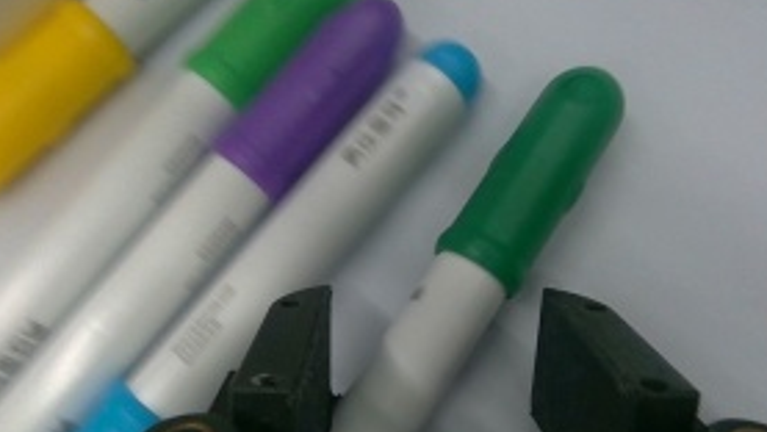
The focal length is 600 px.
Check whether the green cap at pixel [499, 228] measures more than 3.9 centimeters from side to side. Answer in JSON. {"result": false}
